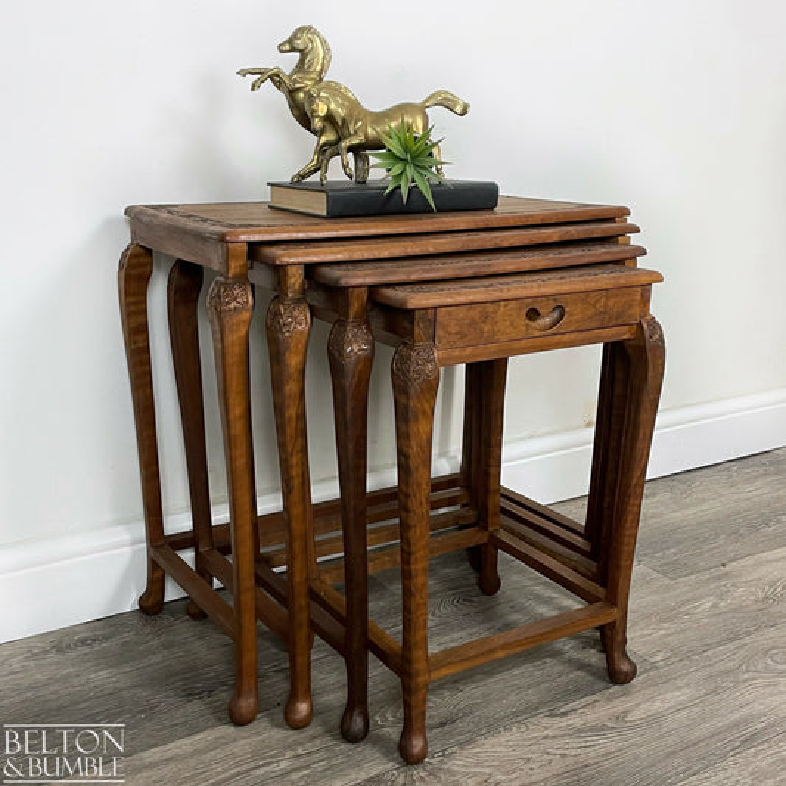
Could you tell me how long the black hardback book is in the real world, in m?
The longest measurement of the black hardback book is around 0.25 metres.
How far does the largest wooden table @ x=288, y=347 sit from the galloping horse statue @ x=341, y=108, in m?
The Euclidean distance from the galloping horse statue @ x=341, y=108 to the largest wooden table @ x=288, y=347 measures 0.30 metres.
what is distance of the galloping horse statue @ x=341, y=108 to the camera
I need it in m.
By my estimate, the galloping horse statue @ x=341, y=108 is 1.57 metres from the camera.
